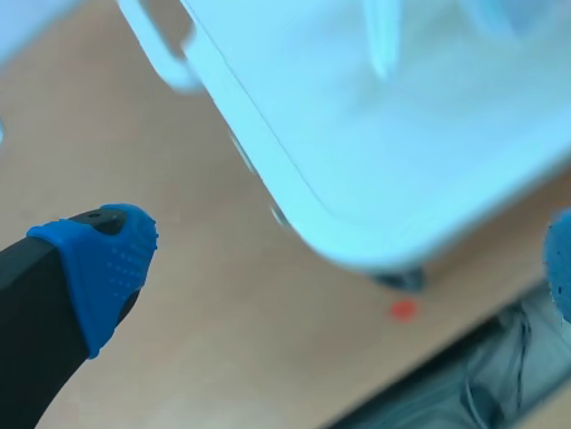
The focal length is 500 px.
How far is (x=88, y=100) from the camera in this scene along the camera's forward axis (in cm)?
68.9

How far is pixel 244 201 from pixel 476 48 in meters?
0.34

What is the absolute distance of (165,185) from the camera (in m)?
0.61

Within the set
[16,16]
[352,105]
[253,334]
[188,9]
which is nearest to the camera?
[352,105]

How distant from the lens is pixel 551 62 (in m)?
0.26

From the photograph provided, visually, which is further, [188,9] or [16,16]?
[16,16]

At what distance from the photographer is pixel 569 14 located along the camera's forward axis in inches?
10.41

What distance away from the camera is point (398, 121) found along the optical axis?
28.4 cm

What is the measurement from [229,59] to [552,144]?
205mm

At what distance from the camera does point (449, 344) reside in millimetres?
456

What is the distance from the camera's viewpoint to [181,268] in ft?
1.86

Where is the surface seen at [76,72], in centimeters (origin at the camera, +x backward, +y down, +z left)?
(-71.3, -20.3, 29.8)

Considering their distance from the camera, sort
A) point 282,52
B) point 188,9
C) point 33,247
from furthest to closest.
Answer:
point 188,9 > point 282,52 > point 33,247

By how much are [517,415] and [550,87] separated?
0.917ft

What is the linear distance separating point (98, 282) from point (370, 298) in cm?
41.2

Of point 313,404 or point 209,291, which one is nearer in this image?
point 313,404

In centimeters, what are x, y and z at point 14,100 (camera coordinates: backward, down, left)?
(-73.6, -16.9, 39.8)

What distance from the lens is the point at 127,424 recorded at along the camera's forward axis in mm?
532

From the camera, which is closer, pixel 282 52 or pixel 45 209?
pixel 282 52

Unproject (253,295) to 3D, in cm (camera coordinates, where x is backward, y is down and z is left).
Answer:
(-52.8, 8.5, 3.4)

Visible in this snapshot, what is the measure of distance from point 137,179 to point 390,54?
413mm

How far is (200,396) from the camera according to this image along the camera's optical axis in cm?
51.4

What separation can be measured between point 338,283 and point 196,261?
16.7cm
